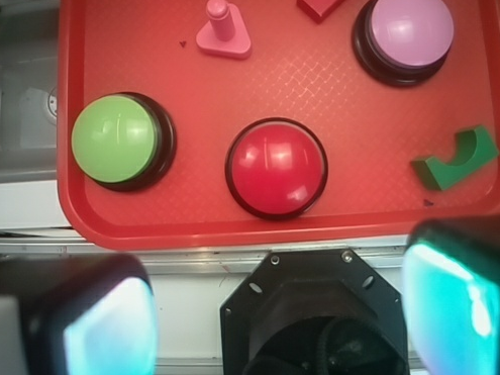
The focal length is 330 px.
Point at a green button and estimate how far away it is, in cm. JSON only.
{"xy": [117, 137], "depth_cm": 25.6}
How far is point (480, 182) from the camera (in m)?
0.296
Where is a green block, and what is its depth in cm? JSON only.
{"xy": [457, 159], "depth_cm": 28.7}
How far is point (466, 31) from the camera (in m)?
0.305
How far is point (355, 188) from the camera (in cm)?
29.3
